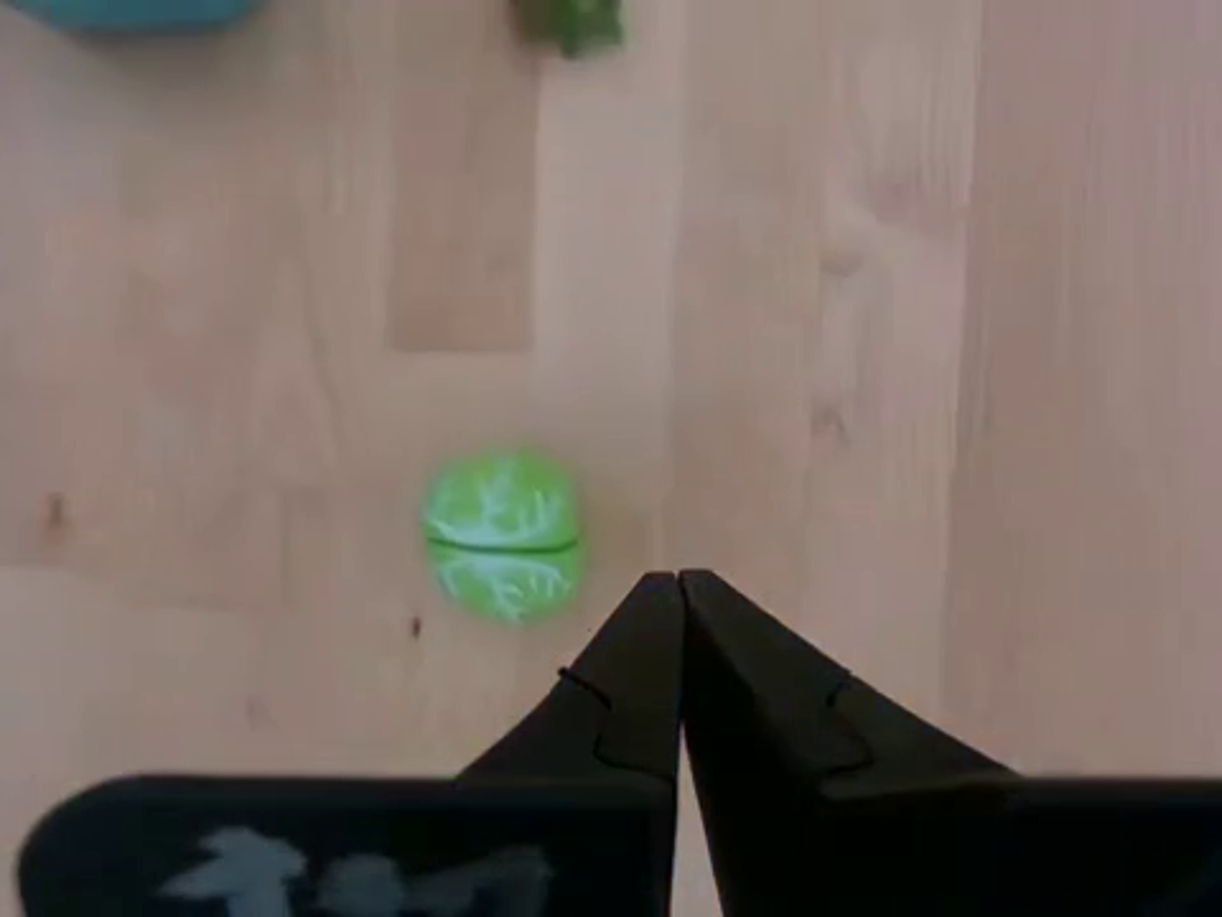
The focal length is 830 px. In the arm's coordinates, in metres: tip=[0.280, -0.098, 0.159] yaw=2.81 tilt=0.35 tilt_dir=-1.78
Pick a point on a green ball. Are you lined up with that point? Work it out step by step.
Green ball: at (502, 508)
Where the gripper would land: (649, 515)
Error right in the picture ≈ -0.043 m
Error up in the picture ≈ 0.005 m
Picture right, in the arm's axes = (cos(yaw), sin(yaw)) = (cos(2.81), sin(2.81)) = (-0.946, 0.326)
Picture up, in the arm's axes = (-sin(yaw), cos(yaw)) = (-0.326, -0.946)
Move = error right × picture right + error up × picture up = -0.043 × (-0.946, 0.326) + 0.005 × (-0.326, -0.946) = (0.039, -0.019) m
Target = tip + move = (0.280, -0.098) + (0.039, -0.019) = (0.319, -0.117) m
Distance to move = √(0.039² + (-0.019)²) = 0.043 m
Lined up (within 0.02 m)? 0.043 ≥ 0.02, so no
